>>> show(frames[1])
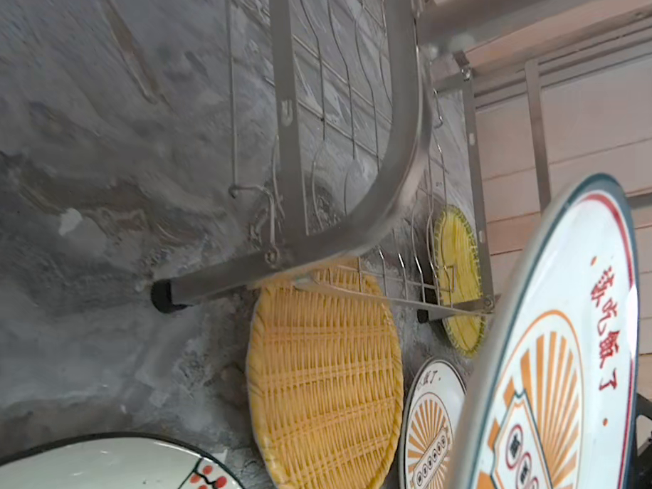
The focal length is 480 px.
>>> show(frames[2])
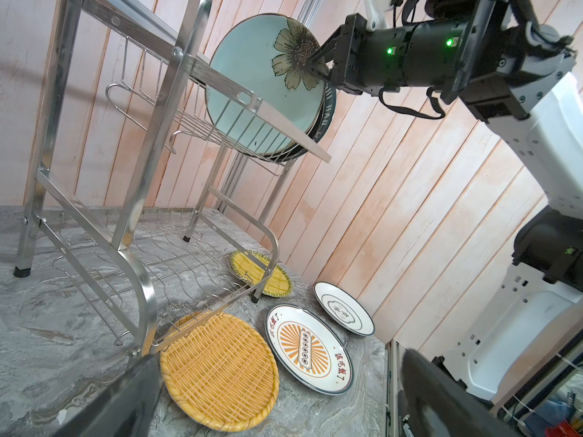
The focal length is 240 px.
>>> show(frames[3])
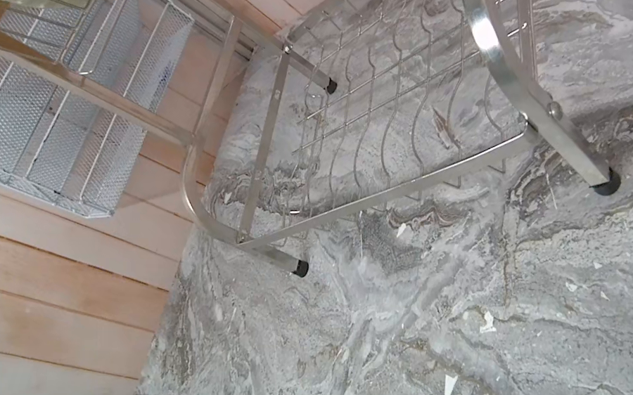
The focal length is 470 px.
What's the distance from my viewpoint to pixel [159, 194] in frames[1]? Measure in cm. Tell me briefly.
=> Maybe 27.5 centimeters.
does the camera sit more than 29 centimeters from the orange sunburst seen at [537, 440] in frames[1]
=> No
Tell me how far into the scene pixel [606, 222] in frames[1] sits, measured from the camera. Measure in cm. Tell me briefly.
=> Roughly 14.3 centimeters.
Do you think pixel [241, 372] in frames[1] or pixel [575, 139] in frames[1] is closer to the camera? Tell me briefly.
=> Going with pixel [241, 372] in frames[1].
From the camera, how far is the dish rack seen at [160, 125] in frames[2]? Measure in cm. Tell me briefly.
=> 20.5 centimeters or so.
